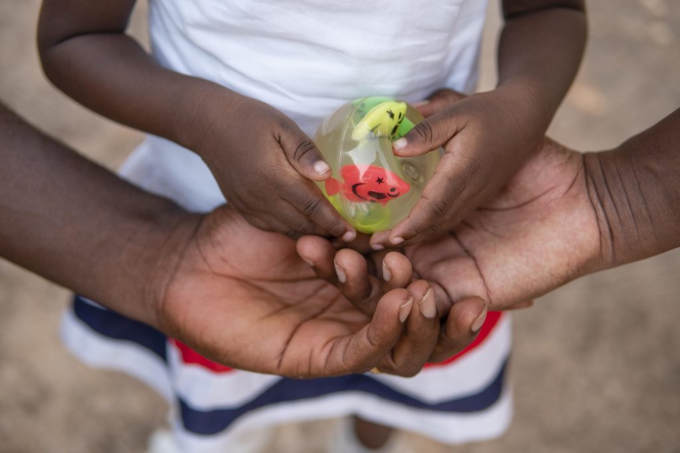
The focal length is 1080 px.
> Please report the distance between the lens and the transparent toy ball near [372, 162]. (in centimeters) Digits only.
51.7
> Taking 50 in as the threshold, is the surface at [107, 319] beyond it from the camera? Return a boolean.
false
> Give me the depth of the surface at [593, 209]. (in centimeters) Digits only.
56.6
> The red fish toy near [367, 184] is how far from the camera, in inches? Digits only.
20.4
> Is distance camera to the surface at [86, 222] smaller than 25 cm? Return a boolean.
false
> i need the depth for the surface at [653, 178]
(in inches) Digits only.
21.6
